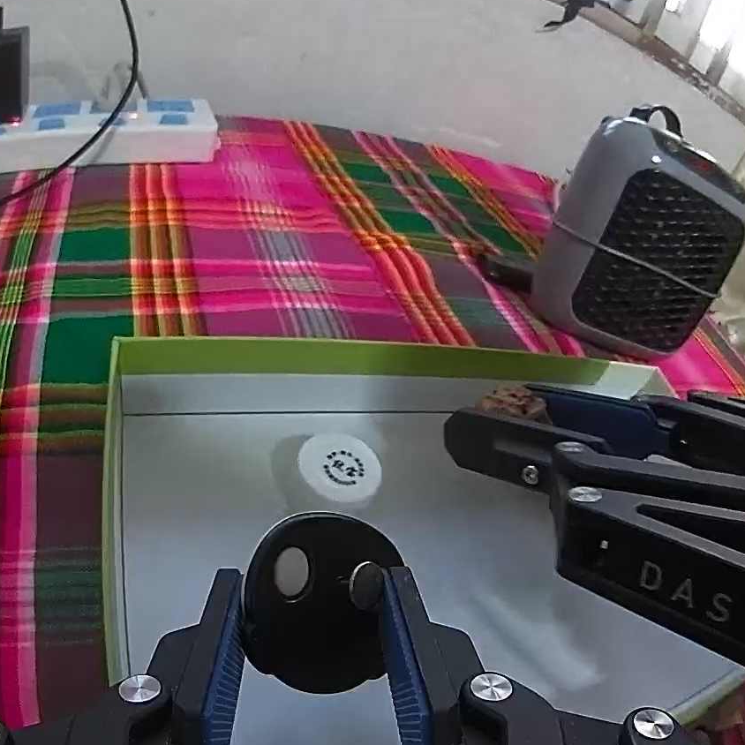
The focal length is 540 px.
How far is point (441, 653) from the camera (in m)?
0.086
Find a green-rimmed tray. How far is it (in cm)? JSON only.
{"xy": [112, 411], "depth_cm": 14.3}
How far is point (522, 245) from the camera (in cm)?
35.1
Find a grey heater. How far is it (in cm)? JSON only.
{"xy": [640, 244], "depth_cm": 22.6}
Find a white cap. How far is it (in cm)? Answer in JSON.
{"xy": [340, 469], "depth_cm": 16.2}
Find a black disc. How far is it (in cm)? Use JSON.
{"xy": [313, 597], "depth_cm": 11.0}
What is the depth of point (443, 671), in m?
0.080
